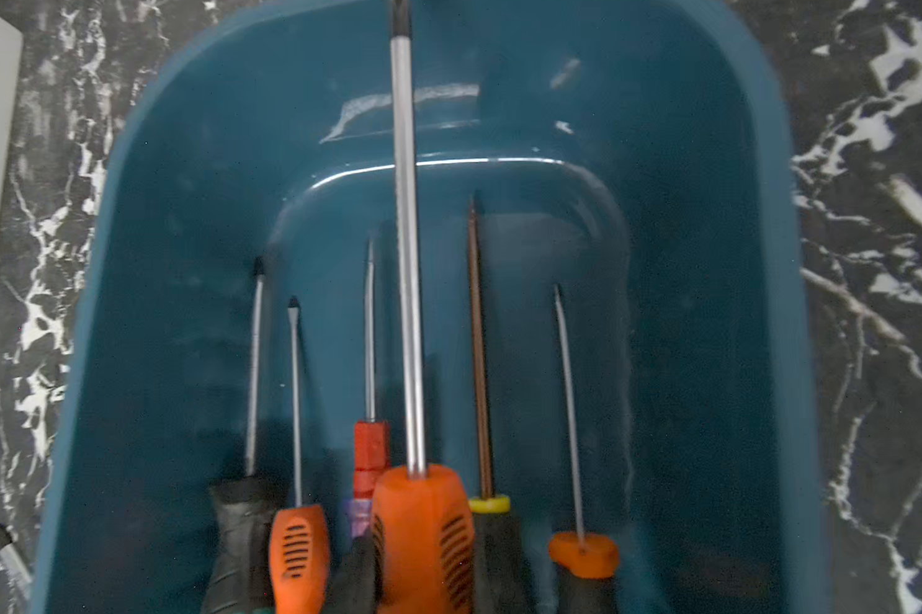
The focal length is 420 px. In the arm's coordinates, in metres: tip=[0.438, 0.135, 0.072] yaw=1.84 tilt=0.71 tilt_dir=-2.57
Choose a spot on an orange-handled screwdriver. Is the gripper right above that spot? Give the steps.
Orange-handled screwdriver: pixel (299, 544)
Where the gripper would land: (426, 557)
Offset right in the image ≈ -0.048 m
Offset up in the image ≈ -0.009 m (measured in the arm's xy plane; from this camera angle, the point appears above the landing spot)
Image right, in the arm's axes = (cos(yaw), sin(yaw)) = (cos(1.84), sin(1.84)) = (-0.266, 0.964)
Image up, in the arm's axes = (-sin(yaw), cos(yaw)) = (-0.964, -0.266)
Move = offset right * image right + offset up * image up = -0.048 * (-0.266, 0.964) + (-0.009) * (-0.964, -0.266) = (0.021, -0.044) m
Goal = tip + move = (0.438, 0.135) + (0.021, -0.044) = (0.459, 0.091) m
Length of the move = sqrt(0.021^2 + (-0.044)^2) = 0.049 m
Lined up (within 0.02 m)? 0.049 >= 0.02, so no
